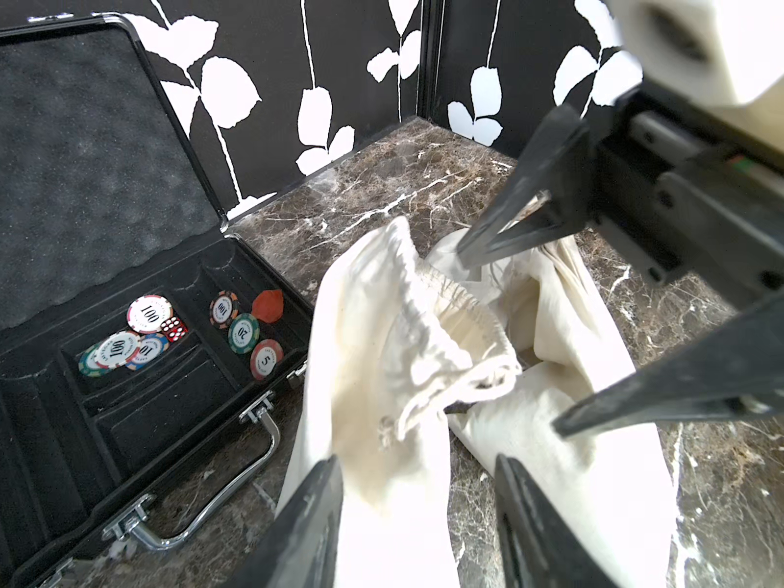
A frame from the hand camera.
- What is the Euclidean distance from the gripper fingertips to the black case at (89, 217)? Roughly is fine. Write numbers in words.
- Forty-one centimetres.
